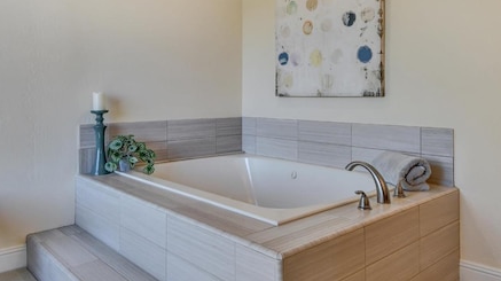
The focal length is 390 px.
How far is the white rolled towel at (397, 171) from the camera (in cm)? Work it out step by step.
Edges: (370, 161), (431, 173)
Actual size ≈ 32.2 cm
Apparent size = √((431 − 370)² + (173 − 161)²) = 62 px
Distance from the camera = focal length × actual size / apparent size = 390 × 32.2 / 62 = 202.5 cm
